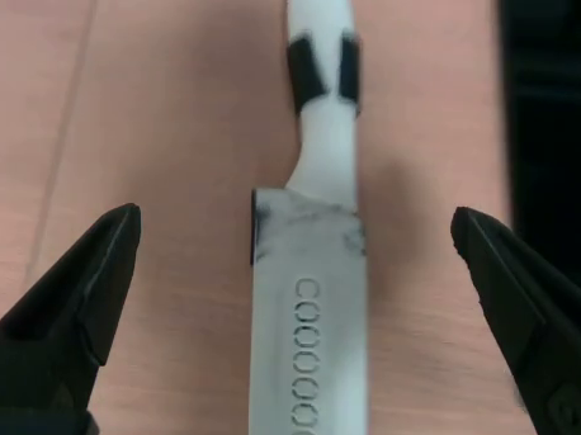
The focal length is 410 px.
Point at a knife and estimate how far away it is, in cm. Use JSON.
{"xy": [308, 337], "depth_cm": 17.2}
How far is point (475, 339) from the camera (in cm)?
18.7
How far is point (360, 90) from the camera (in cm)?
21.2
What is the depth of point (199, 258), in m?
0.194
